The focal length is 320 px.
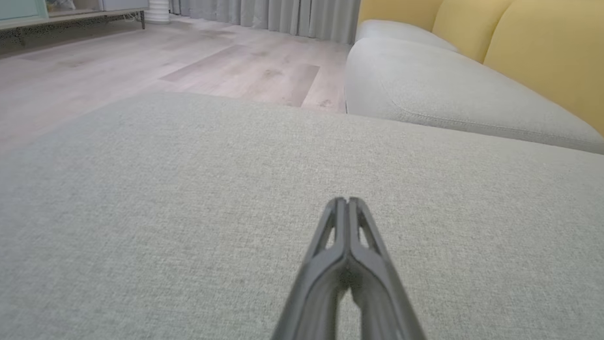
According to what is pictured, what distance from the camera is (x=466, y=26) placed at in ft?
5.747

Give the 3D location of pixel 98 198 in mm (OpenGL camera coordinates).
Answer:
(-145, -21, -244)

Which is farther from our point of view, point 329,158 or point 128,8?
point 128,8

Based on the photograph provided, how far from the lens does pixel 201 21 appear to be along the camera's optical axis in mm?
3469

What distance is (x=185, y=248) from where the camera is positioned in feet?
0.671

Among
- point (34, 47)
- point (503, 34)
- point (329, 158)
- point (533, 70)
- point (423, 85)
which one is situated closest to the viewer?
point (329, 158)

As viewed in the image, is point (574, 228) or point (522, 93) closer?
point (574, 228)

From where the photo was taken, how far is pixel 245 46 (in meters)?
2.660

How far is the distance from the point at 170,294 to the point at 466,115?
0.637 m

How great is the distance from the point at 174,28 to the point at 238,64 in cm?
116.6

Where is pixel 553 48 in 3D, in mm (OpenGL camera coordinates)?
(843, 414, -967)

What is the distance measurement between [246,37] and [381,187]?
3.085 m

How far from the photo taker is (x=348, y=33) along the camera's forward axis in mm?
3478

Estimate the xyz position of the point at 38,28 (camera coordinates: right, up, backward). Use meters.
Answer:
(-1.757, 0.945, -2.315)

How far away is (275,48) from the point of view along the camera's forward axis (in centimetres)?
274.1

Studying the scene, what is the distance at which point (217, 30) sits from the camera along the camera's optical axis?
10.250 feet

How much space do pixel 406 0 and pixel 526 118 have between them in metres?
2.261

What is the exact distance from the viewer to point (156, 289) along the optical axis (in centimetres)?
18.1

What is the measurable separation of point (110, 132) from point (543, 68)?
1257 mm

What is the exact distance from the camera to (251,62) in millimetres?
2224

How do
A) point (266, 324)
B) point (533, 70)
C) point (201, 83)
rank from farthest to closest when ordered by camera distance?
point (201, 83) > point (533, 70) > point (266, 324)

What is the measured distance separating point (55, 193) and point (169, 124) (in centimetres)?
13.9
